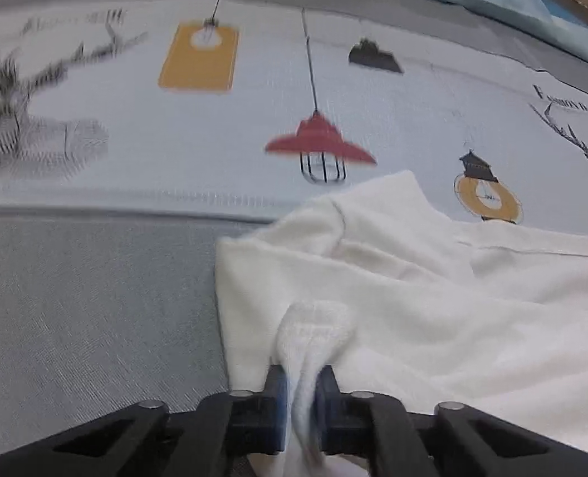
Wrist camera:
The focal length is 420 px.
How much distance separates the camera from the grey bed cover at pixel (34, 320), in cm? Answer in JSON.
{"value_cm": 18.3}
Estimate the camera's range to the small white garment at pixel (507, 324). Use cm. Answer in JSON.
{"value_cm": 20.1}
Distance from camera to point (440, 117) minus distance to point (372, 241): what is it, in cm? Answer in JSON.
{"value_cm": 13.7}
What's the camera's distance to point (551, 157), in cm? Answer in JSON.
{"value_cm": 36.0}
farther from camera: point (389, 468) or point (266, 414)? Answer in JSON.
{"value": "point (266, 414)"}
